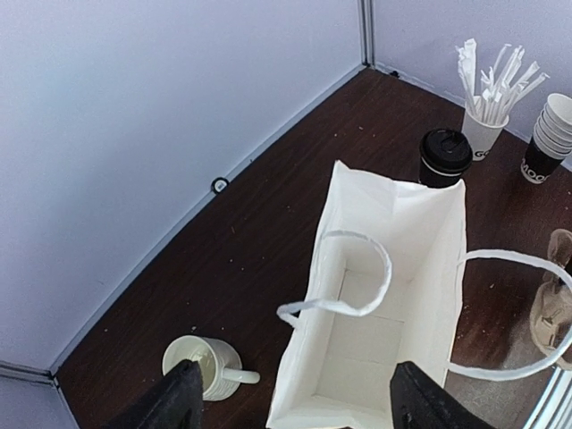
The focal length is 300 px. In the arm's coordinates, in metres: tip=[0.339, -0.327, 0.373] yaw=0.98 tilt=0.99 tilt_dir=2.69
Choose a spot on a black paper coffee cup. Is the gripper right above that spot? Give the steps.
Black paper coffee cup: at (445, 151)
Going straight down, the gripper lands at: (345, 384)
Error right in the picture: about 0.184 m
Error up in the picture: about 0.308 m
Picture right, in the arm's axes = (cos(yaw), sin(yaw)) = (cos(0.98), sin(0.98)) = (0.557, 0.830)
Picture up, in the arm's axes = (-sin(yaw), cos(yaw)) = (-0.830, 0.557)
Move = error right * picture right + error up * picture up = 0.184 * (0.557, 0.830) + 0.308 * (-0.830, 0.557) = (-0.153, 0.324) m
Target = tip + move = (0.339, -0.327) + (-0.153, 0.324) = (0.186, -0.003) m
Distance to move = sqrt((-0.153)^2 + 0.324^2) = 0.358 m
Lined up (within 0.02 m)? 0.358 >= 0.02, so no
